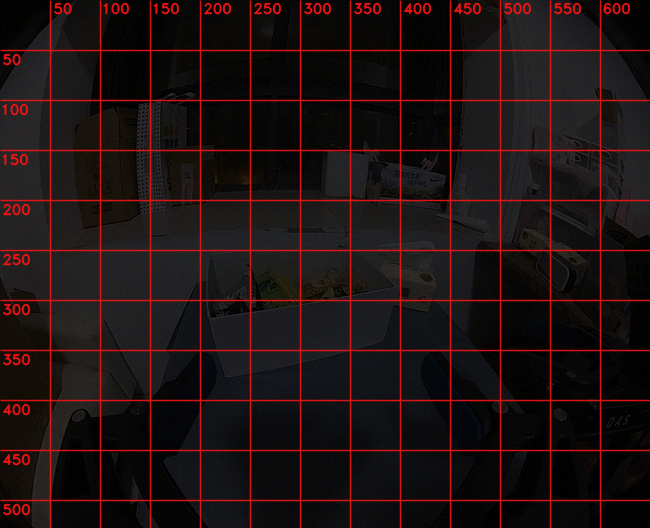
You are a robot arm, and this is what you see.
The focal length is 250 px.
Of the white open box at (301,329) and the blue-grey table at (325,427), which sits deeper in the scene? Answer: the white open box
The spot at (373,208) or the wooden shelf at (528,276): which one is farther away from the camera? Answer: the spot at (373,208)
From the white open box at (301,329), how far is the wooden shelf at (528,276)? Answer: 608mm
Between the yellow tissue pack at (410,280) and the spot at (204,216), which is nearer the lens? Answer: the yellow tissue pack at (410,280)
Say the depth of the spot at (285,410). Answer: 310mm
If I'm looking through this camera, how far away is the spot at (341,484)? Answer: 219mm
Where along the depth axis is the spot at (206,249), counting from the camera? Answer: 553mm
